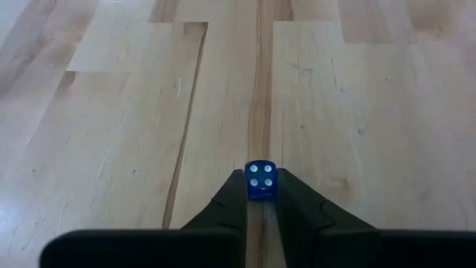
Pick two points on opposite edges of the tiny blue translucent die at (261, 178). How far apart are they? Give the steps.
Real span: about 1.7 cm
Opposite edges: (261, 160), (261, 199)
Span in the image = 199 - 160 = 39 px
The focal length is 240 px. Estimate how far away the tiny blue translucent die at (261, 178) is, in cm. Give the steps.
Distance = focal length * real span / span in the image = 240 * 1.7 / 39 = 10.5 cm
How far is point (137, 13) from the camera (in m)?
0.173
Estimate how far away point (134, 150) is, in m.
0.125
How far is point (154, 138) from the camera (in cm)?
12.7
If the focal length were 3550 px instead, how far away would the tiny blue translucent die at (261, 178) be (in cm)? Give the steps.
Distance = focal length * real span / span in the image = 3550 * 1.7 / 39 = 154.7 cm
